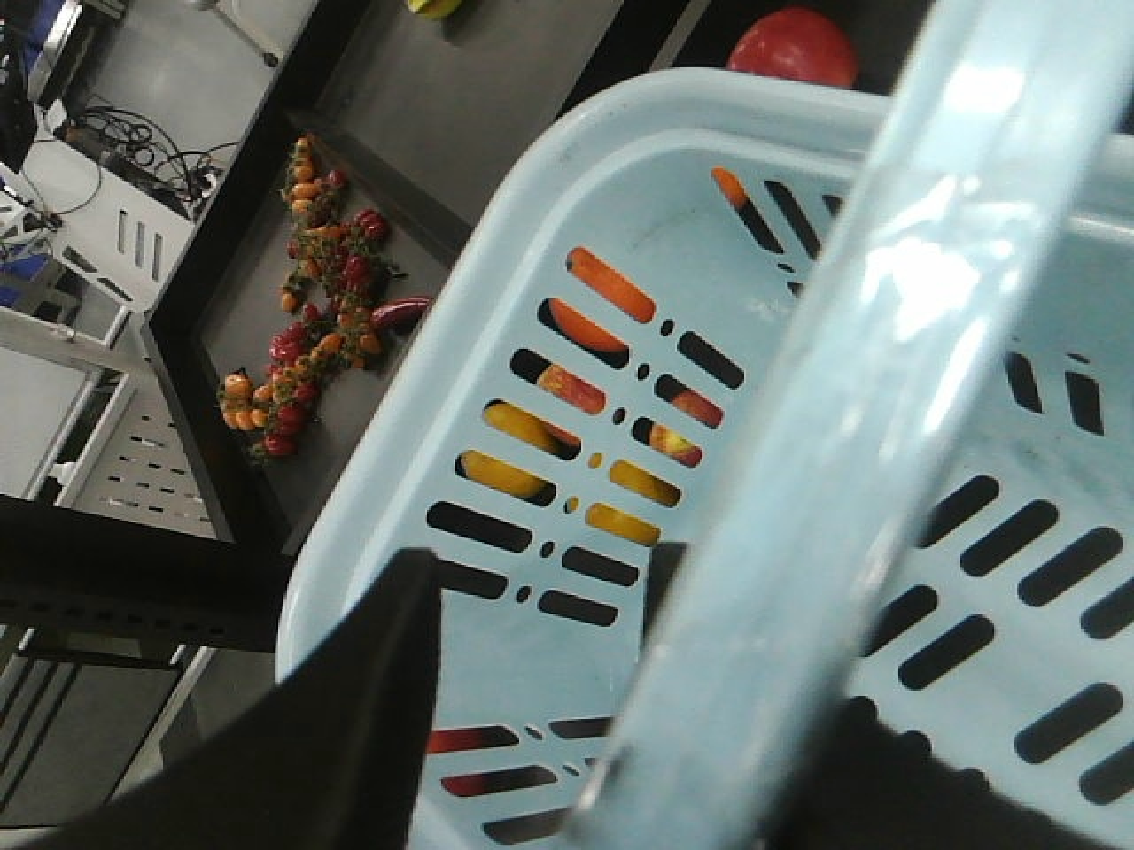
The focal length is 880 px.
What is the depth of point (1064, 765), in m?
0.254
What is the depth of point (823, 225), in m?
0.219
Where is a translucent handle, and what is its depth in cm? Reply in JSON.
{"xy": [1001, 115], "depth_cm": 7.0}
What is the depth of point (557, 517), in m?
0.287
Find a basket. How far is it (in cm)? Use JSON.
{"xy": [998, 647], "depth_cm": 27.3}
